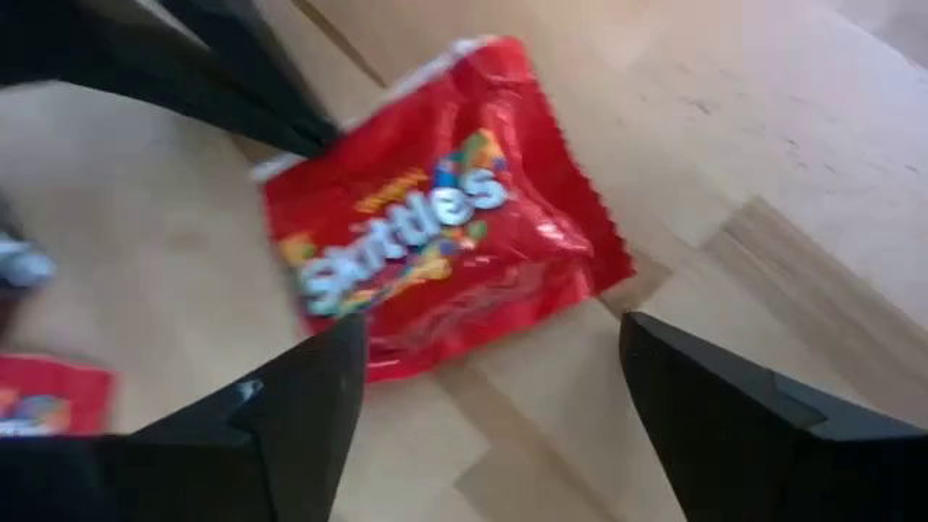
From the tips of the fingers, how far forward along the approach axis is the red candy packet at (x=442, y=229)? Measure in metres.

Along the tool axis, the red candy packet at (x=442, y=229) sits beyond the tool tip by 0.023 metres.

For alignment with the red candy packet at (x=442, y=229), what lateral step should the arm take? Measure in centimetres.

To be in line with the red candy packet at (x=442, y=229), the fingertips should slide 1.5 centimetres to the left.

